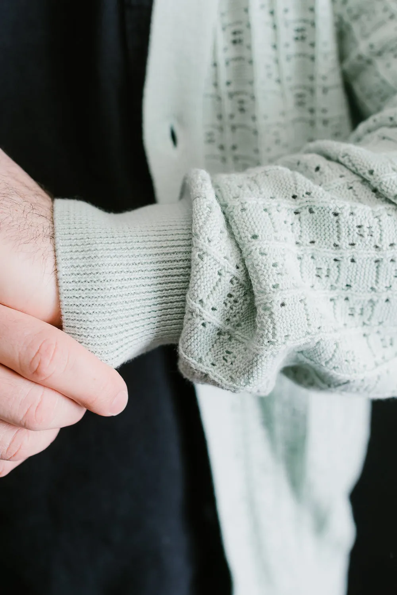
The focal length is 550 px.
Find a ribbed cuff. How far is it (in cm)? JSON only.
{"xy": [122, 276], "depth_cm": 25.1}
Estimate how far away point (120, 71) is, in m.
0.339
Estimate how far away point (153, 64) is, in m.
0.320
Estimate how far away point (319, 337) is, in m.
0.249
